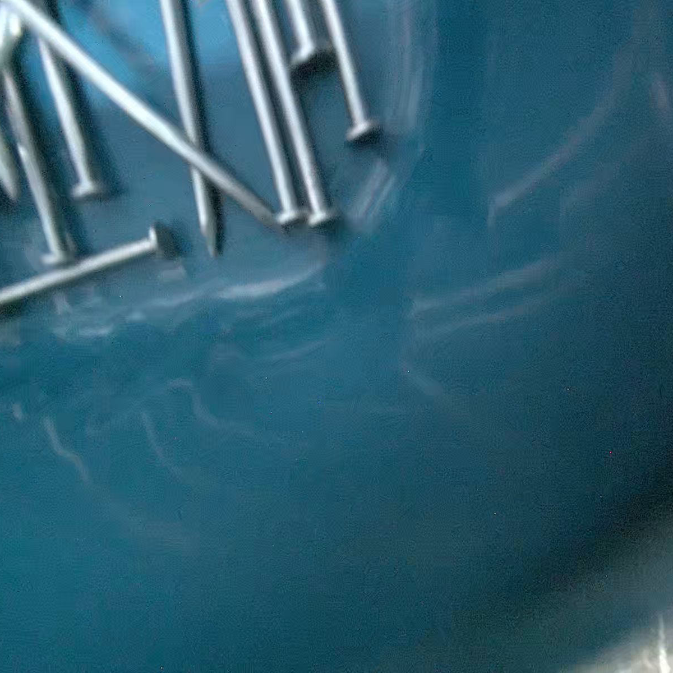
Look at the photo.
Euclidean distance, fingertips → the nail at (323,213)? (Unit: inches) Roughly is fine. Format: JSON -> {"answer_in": 3}
